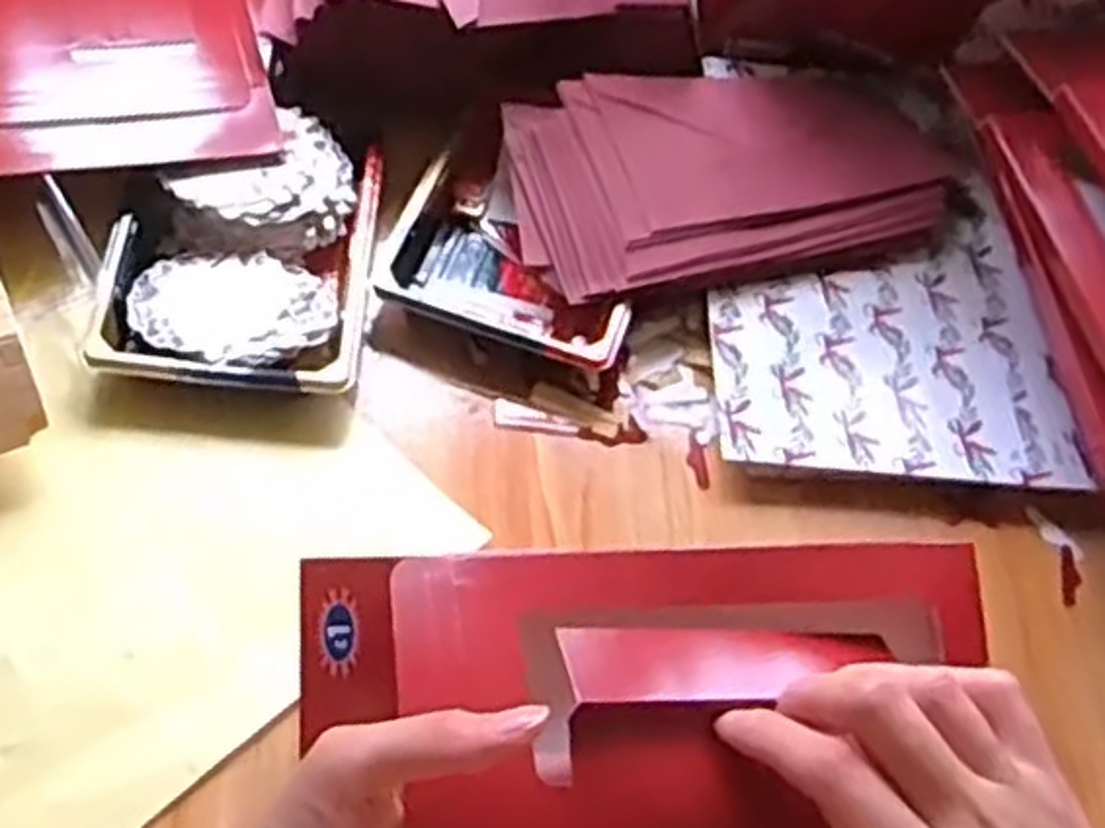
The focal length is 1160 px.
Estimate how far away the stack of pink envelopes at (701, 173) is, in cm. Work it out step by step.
Endpoints: (516, 222), (951, 162)
Physical size ≈ 21.3 cm
Size in the image = √((951 − 516)² + (222 − 162)²) = 439 px
Depth = focal length × physical size ÷ size in the image = 1160 × 21.3 ÷ 439 = 56.3 cm
